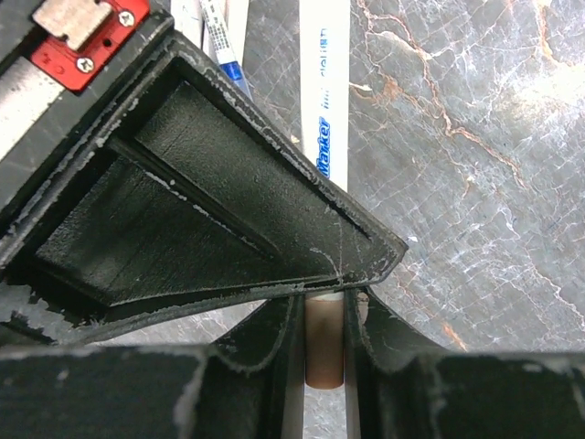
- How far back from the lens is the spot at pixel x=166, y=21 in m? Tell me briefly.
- Around 0.070 meters.
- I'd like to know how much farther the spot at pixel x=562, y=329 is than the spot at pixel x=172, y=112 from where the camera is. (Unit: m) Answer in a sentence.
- It's 0.184 meters farther away.
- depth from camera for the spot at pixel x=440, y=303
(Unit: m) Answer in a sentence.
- Its depth is about 0.296 meters.
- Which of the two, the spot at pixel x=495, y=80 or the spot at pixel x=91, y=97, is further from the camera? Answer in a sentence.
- The spot at pixel x=495, y=80, it's more distant.
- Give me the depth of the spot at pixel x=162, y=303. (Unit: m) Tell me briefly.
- 0.099 meters.
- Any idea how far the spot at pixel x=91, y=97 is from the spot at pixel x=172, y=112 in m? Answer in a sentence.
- They're about 0.022 meters apart.
